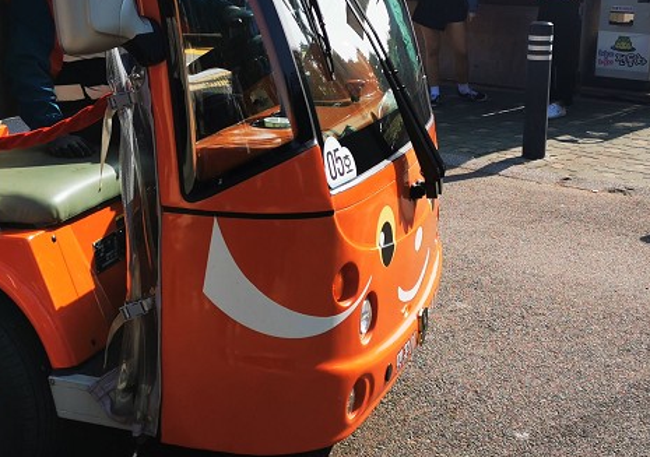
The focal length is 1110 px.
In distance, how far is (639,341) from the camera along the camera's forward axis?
17.8 ft

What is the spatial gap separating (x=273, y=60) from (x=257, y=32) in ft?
0.32

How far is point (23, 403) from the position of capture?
3.56 metres

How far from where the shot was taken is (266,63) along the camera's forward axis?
3305 mm

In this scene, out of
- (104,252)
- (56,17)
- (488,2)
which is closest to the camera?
(56,17)

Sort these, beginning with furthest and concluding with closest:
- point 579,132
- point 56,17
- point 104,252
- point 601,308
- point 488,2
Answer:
point 488,2 → point 579,132 → point 601,308 → point 104,252 → point 56,17

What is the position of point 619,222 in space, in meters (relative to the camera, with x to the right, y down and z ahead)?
(1.90, -0.04, 7.37)

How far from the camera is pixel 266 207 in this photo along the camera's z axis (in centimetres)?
327

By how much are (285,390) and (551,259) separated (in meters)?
3.60

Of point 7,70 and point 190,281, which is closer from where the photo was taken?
point 190,281

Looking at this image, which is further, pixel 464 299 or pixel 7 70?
pixel 464 299

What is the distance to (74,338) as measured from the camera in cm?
350

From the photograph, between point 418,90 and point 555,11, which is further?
point 555,11

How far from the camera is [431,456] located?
4.27m

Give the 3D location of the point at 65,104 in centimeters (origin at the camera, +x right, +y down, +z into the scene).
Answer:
(-113, -54, 472)

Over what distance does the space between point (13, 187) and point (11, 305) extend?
1.28ft

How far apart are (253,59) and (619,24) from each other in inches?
347

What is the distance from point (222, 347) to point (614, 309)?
10.1ft

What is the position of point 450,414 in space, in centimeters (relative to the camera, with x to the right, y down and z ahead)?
(51, 76, 462)

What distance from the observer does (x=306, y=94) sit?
3.33m

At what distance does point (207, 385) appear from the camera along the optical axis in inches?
133

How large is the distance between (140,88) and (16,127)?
1532 mm

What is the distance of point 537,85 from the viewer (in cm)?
904
